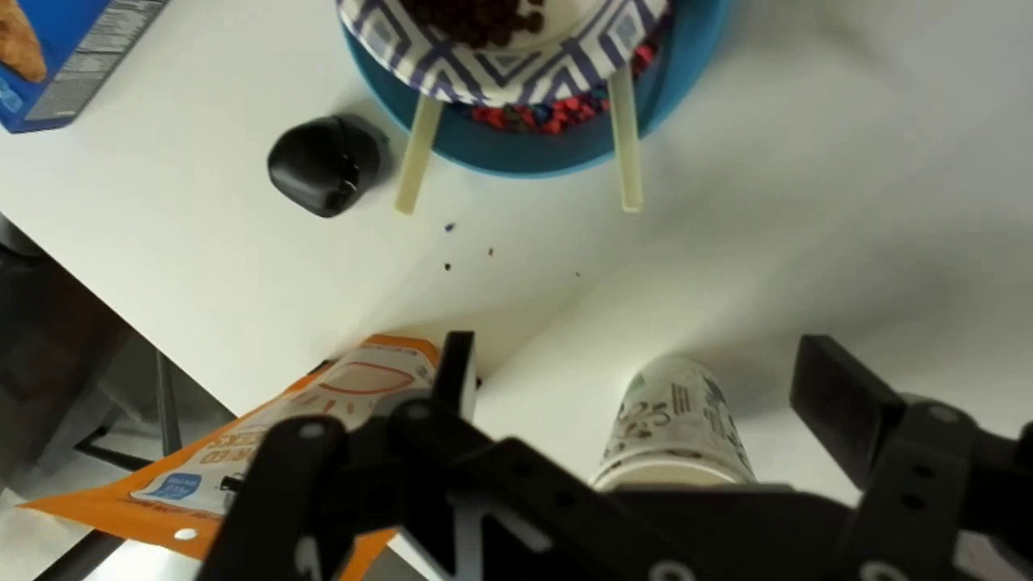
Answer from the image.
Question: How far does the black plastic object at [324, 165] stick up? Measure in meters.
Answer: 0.050 m

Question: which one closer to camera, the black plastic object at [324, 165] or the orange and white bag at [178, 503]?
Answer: the orange and white bag

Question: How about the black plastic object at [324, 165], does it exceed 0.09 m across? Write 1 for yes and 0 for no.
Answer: 0

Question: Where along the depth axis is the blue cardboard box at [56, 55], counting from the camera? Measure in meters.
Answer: 0.343 m

